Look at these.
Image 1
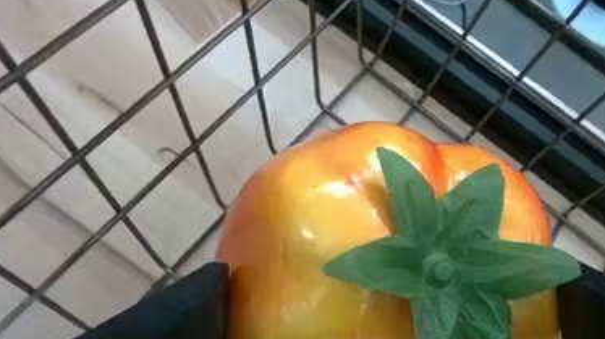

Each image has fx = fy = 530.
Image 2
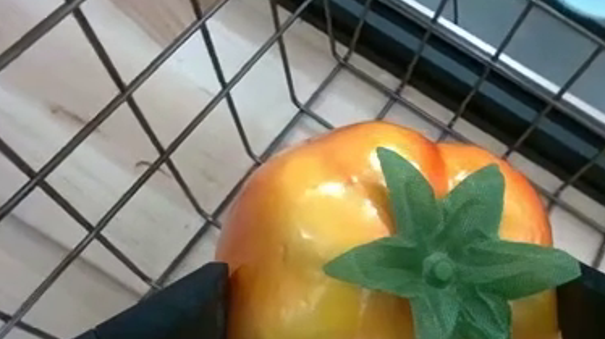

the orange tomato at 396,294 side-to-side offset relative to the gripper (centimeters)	left: 0.3
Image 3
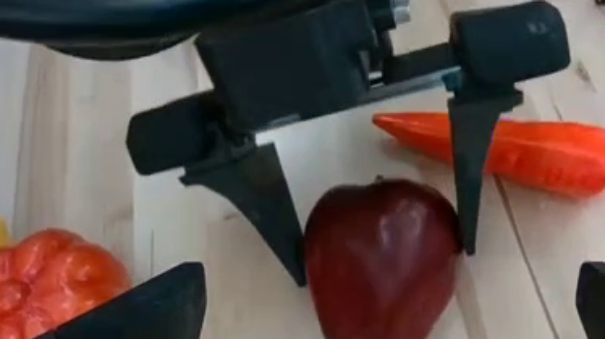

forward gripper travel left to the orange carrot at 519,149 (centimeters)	19.4
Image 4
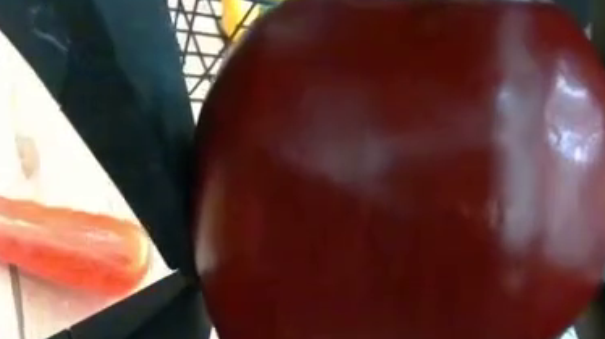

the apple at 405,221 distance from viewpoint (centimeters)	6.5
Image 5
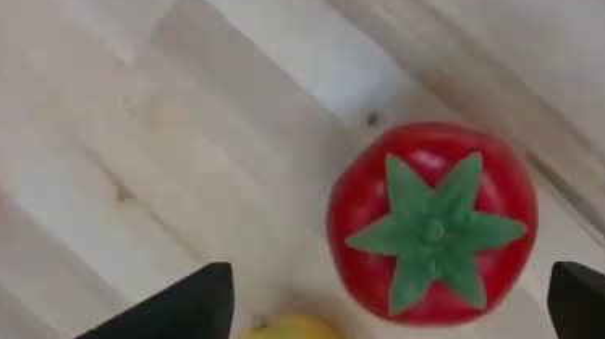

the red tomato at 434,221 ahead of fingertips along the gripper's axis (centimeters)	4.8
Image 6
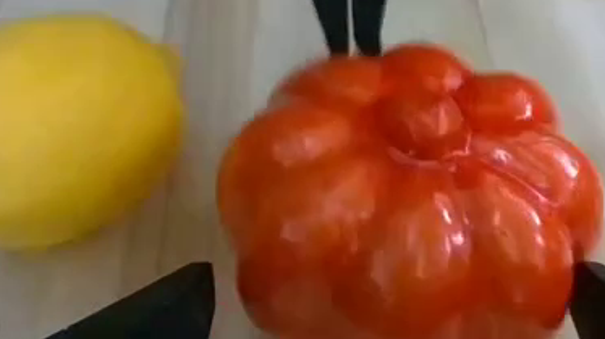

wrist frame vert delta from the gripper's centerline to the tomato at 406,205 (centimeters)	up: 2.3
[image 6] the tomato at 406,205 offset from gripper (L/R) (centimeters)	left: 0.2
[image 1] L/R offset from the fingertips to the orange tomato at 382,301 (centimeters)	left: 0.6
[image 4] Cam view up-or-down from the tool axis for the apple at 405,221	up
